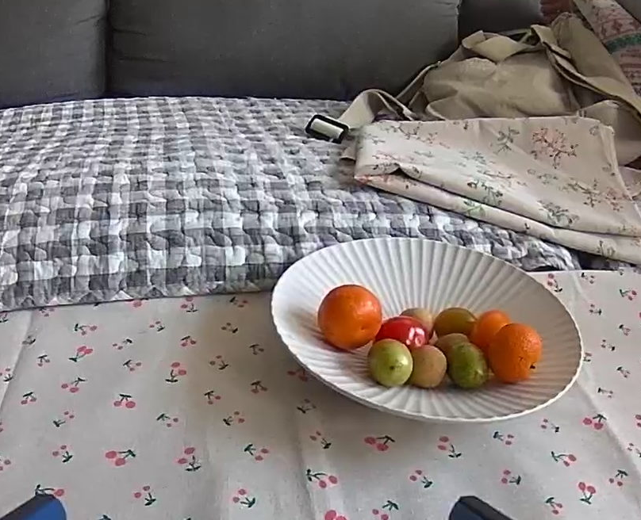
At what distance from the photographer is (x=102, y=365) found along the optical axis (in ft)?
1.271

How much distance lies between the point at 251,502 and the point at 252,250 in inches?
9.19

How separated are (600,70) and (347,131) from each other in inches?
14.68

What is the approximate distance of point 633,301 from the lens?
1.580ft

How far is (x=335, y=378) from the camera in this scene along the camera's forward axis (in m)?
0.340

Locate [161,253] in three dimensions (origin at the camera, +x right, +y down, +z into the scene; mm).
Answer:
(-127, -7, 463)

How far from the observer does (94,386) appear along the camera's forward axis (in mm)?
367

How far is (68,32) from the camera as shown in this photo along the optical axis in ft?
2.814

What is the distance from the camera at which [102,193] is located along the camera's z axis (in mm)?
495

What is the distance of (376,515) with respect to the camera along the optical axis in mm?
293

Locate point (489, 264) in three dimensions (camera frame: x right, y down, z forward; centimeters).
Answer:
(13.8, 0.1, 47.1)

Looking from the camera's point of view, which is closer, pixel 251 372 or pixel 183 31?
pixel 251 372

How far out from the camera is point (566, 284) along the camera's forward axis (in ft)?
1.612

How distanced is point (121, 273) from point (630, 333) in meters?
0.426

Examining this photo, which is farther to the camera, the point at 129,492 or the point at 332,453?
the point at 332,453

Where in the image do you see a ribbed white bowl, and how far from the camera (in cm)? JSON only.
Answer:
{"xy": [423, 272], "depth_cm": 47.3}

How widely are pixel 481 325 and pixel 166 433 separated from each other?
220 mm

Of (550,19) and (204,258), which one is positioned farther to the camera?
(550,19)
